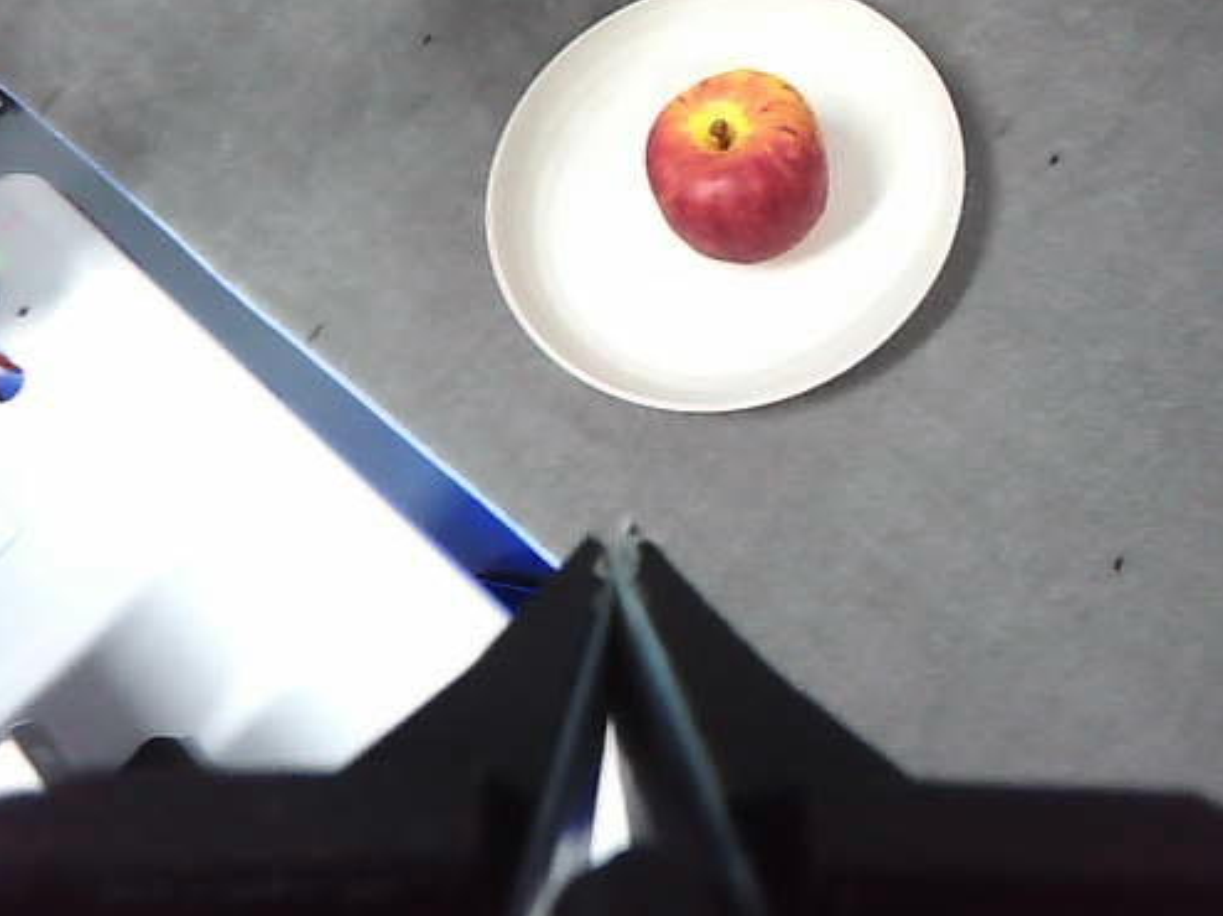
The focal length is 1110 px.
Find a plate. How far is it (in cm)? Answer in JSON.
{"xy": [667, 325], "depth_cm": 47.1}
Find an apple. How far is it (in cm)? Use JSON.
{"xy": [738, 169], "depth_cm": 41.9}
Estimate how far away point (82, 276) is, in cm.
54.7
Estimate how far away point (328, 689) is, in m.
0.45
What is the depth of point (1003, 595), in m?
0.41
